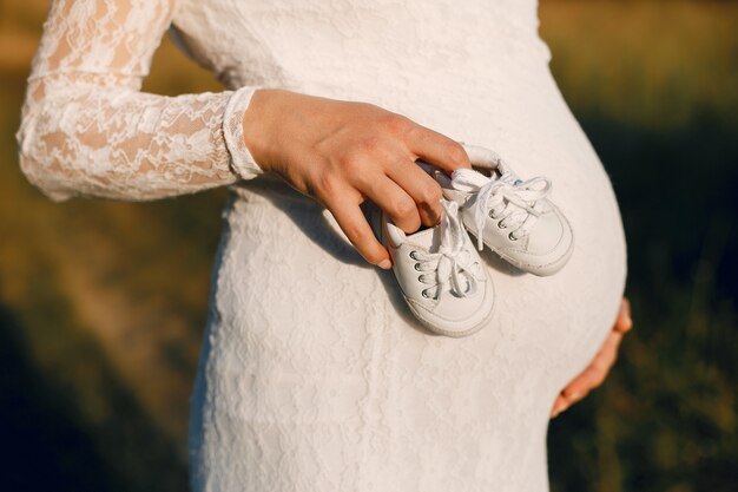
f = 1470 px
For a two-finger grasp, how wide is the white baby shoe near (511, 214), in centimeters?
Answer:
about 6.4 centimeters
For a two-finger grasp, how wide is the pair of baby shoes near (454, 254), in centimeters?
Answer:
about 12.3 centimeters
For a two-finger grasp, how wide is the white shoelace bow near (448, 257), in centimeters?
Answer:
about 4.1 centimeters
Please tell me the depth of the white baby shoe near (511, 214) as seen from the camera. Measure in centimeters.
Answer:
about 97.4 centimeters
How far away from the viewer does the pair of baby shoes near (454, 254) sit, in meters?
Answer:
about 0.969 meters
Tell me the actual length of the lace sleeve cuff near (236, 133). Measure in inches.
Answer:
about 2.3 inches
